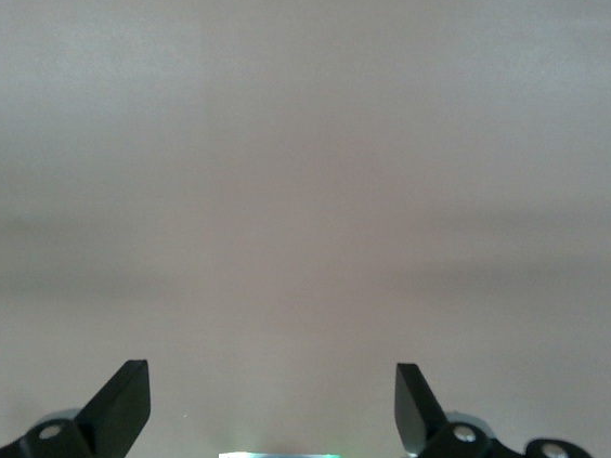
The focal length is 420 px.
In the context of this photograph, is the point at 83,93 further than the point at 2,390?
No

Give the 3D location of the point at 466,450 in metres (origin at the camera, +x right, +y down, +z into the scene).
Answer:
(0.038, 0.052, 0.099)

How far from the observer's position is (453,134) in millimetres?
538

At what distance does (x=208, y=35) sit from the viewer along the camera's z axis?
0.515 metres

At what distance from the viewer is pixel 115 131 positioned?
55.0cm

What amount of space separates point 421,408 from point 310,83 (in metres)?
0.472

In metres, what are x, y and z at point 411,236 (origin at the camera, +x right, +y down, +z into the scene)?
(0.145, 0.010, 0.575)

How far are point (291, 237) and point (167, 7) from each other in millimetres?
332

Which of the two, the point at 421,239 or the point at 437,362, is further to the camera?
the point at 437,362

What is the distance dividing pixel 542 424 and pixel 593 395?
8.7 centimetres

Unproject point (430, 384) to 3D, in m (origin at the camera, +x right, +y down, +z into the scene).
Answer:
(0.189, 0.236, 0.635)

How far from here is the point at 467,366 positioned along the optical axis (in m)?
0.625

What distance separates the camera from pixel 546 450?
0.097 m

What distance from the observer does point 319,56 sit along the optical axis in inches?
20.39

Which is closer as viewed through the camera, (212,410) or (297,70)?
(297,70)

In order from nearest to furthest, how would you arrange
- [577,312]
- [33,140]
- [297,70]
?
[297,70]
[33,140]
[577,312]

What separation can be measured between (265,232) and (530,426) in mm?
507

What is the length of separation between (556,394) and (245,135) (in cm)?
59.6

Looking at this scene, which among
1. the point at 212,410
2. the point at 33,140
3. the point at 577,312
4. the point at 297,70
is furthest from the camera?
the point at 212,410

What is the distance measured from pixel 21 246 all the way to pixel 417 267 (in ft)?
1.857

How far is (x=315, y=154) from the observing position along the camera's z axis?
0.550 meters

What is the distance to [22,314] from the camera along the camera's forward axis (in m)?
0.626

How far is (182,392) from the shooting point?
65.3cm
